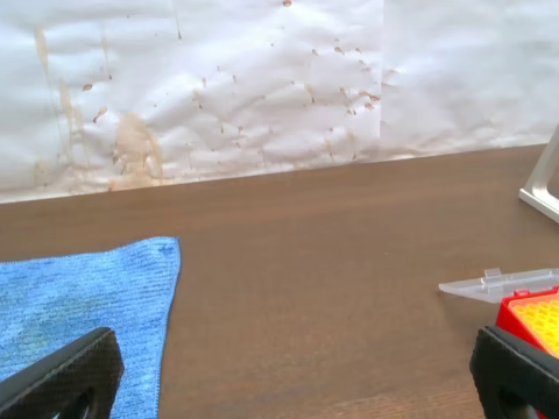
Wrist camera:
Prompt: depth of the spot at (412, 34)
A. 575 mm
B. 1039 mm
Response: A. 575 mm

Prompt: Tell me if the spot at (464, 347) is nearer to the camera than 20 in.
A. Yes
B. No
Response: A. Yes

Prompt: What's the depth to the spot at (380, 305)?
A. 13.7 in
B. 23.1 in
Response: A. 13.7 in

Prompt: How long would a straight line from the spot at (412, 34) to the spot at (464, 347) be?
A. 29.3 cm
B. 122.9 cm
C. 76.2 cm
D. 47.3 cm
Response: D. 47.3 cm

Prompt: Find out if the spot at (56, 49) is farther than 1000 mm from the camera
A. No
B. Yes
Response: A. No

